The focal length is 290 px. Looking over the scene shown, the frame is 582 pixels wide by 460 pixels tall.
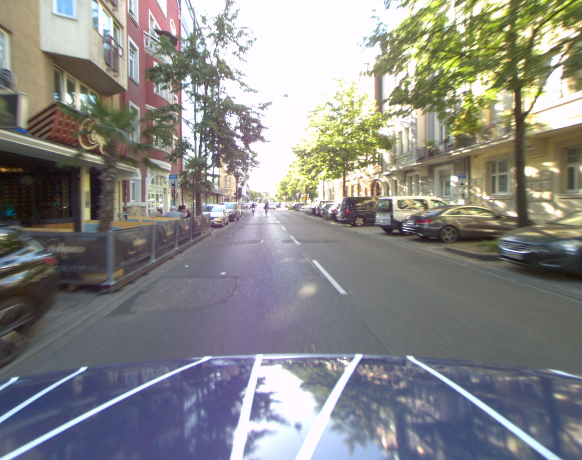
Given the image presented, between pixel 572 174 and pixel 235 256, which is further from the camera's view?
pixel 572 174

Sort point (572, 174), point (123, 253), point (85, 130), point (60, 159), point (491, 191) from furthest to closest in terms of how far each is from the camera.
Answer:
point (491, 191) > point (572, 174) > point (60, 159) > point (123, 253) > point (85, 130)

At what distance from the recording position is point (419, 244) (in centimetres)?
1196

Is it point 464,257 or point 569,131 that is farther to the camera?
point 569,131

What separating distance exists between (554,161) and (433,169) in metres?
8.89

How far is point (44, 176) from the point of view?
36.1 ft

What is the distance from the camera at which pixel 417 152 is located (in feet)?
74.3

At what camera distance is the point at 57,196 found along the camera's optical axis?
43.4 ft

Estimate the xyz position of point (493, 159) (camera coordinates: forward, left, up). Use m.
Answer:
(16.70, -10.67, 3.84)

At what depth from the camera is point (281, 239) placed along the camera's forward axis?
43.5ft

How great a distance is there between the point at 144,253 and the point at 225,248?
492cm

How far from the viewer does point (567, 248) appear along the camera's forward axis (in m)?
6.09

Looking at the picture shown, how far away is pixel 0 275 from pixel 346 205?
58.6ft

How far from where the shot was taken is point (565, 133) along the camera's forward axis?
497 inches

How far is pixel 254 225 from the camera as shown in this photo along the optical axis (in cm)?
2118

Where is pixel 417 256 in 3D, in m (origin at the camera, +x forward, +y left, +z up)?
(9.45, -3.76, -0.78)

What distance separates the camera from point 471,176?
1830cm

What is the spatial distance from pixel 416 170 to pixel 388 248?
1463cm

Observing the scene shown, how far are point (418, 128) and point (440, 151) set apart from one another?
2577mm

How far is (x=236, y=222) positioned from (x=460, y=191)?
16.4m

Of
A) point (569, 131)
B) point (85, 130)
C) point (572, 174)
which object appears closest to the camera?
point (85, 130)

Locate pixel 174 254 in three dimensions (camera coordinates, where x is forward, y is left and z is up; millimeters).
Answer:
(8471, 3522, -719)

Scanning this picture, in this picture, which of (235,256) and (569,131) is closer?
(235,256)
